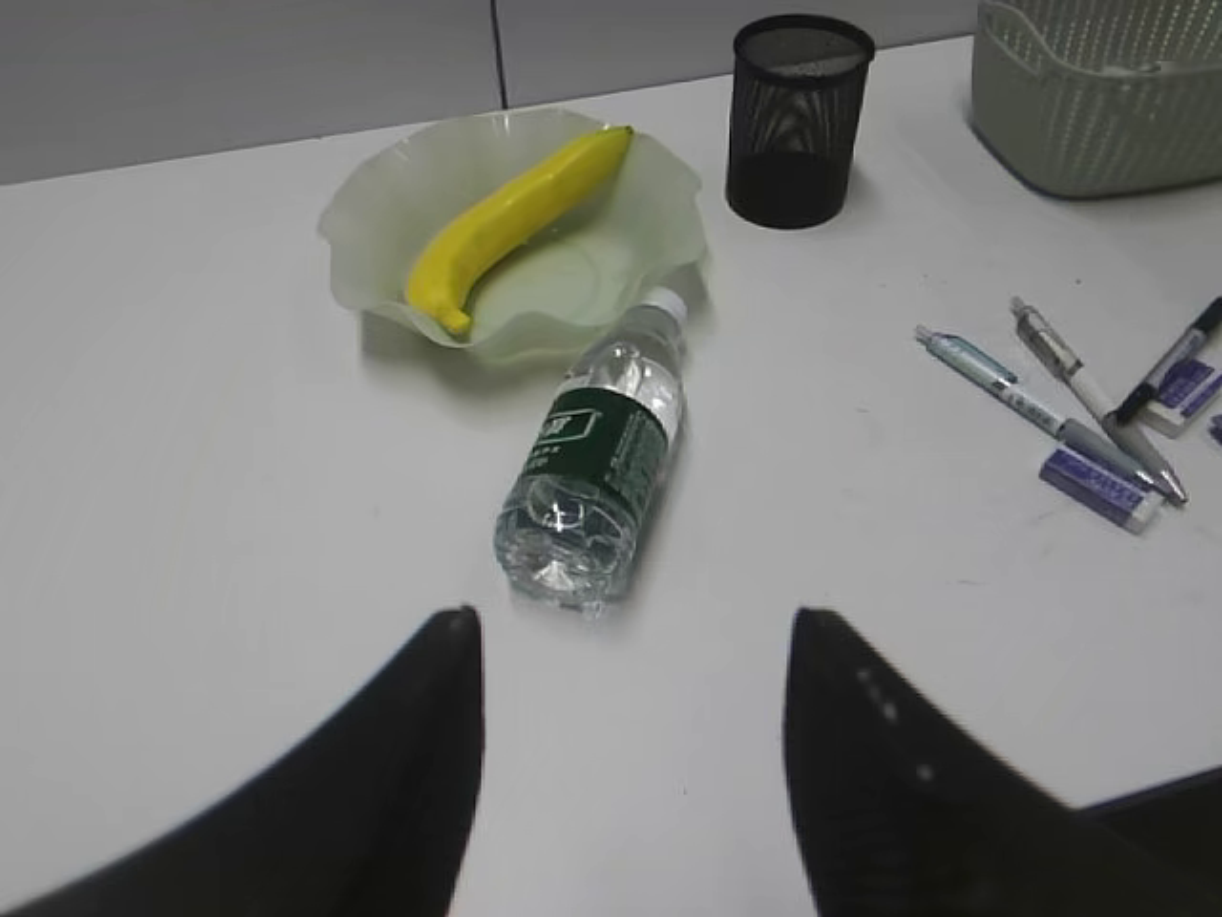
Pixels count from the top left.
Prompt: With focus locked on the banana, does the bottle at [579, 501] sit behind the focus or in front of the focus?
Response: in front of the focus

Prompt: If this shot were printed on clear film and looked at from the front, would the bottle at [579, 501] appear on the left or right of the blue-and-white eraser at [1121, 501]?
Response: left

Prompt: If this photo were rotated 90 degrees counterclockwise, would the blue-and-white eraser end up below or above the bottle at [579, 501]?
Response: above

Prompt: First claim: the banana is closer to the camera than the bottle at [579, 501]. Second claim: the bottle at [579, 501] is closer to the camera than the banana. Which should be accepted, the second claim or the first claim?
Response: the second claim

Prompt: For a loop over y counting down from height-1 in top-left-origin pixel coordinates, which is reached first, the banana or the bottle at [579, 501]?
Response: the bottle

